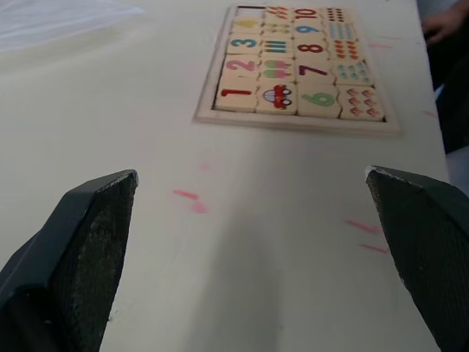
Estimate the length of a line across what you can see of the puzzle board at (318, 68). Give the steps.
Real size ~ 12.9 cm
Endpoints: (212, 62), (376, 72)
Size in the image = sqrt((376 - 212)**2 + (72 - 62)**2) = 164 px
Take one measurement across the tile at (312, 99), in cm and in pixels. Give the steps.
Real size ~ 2.7 cm
Endpoints: (298, 99), (337, 101)
Size in the image = sqrt((337 - 298)**2 + (101 - 99)**2) = 39 px
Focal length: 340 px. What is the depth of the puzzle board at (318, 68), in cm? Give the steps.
Depth = focal length * real size / size in the image = 340 * 12.9 / 164 = 26.7 cm
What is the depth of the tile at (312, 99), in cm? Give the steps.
Depth = focal length * real size / size in the image = 340 * 2.7 / 39 = 23.5 cm
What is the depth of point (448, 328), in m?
0.067
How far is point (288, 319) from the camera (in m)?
0.134
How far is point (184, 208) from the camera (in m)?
0.173
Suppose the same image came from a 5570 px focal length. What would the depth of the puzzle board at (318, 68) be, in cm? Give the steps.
Depth = focal length * real size / size in the image = 5570 * 12.9 / 164 = 438.1 cm
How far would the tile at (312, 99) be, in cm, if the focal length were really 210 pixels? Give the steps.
Depth = focal length * real size / size in the image = 210 * 2.7 / 39 = 14.5 cm
